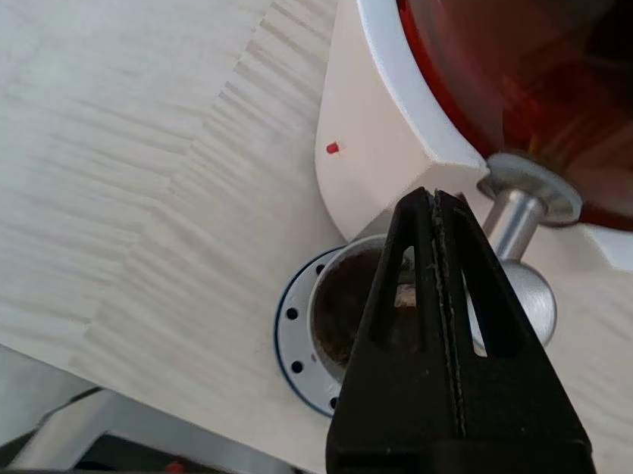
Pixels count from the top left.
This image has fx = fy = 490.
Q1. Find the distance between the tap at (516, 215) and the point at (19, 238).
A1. Taking depth into account, the tap at (516, 215) and the point at (19, 238) are 35.1 centimetres apart.

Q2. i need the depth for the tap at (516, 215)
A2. The range from the camera to the tap at (516, 215) is 14.2 centimetres.

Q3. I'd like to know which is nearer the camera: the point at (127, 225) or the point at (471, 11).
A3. Of the point at (127, 225) and the point at (471, 11), the shallower in depth is the point at (471, 11).

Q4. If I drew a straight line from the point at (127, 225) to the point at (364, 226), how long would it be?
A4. A string stretched from the point at (127, 225) to the point at (364, 226) would measure 18.8 centimetres.

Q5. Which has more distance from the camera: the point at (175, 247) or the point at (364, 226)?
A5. Of the point at (364, 226) and the point at (175, 247), the one sitting further away is the point at (175, 247).

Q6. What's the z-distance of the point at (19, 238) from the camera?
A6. Along the camera's viewing axis, the point at (19, 238) is 37.1 centimetres out.

